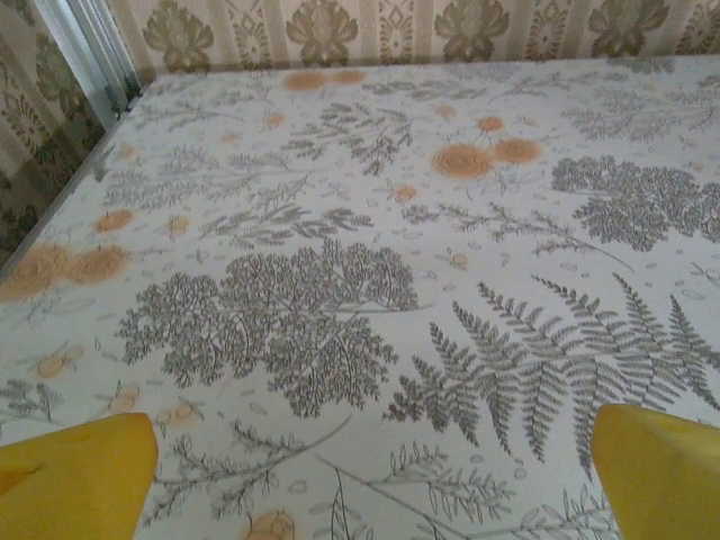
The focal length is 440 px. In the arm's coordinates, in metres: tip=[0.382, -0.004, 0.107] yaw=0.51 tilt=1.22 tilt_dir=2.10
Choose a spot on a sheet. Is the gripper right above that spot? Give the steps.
Sheet: at (371, 289)
Spot straight below the gripper: (383, 537)
Gap right in the picture ≈ -0.002 m
Gap up in the picture ≈ 0.117 m
Picture right, in the arm's axes = (cos(yaw), sin(yaw)) = (cos(0.51), sin(0.51)) = (0.873, 0.488)
Picture up, in the arm's axes = (-sin(yaw), cos(yaw)) = (-0.488, 0.873)
Move = gap right × picture right + gap up × picture up = -0.002 × (0.873, 0.488) + 0.117 × (-0.488, 0.873) = (-0.059, 0.101) m
Goal = tip + move = (0.382, -0.004) + (-0.059, 0.101) = (0.323, 0.097) m
Length of the move = √((-0.059)² + 0.101²) = 0.117 m
Lined up (within 0.02 m)? 0.117 ≥ 0.02, so no
